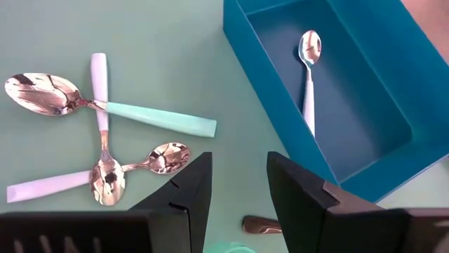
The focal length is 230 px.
If a vertical line through the gripper splits the frame and I delete the piece holding the spoon near (44, 92), is it the right or left piece that gets deleted? -> Left
If the gripper and the spoon near (44, 92) were listed in the camera's left-to-right order, would the spoon near (44, 92) come first? -> Yes
To centre the blue tray near (381, 69) in the frame, would a left or right pan of the camera help? -> Right
